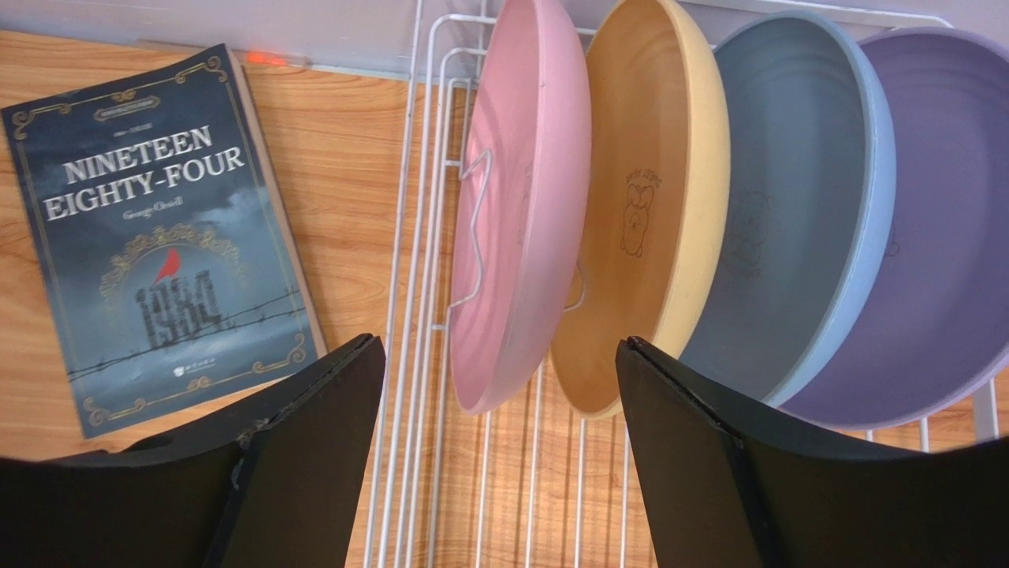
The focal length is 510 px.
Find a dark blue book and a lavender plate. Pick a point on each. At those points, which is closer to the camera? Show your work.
Dark blue book: at (180, 302), depth ≈ 30.7 cm
Lavender plate: at (923, 349), depth ≈ 21.3 cm
Comparison: 21.3 < 30.7
Closer: lavender plate
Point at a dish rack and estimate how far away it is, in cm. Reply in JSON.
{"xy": [502, 486], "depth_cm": 33.3}
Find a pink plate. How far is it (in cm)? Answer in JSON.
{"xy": [538, 152], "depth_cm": 15.1}
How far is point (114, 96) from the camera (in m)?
0.316
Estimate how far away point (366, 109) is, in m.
0.348
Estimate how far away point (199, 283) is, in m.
0.309
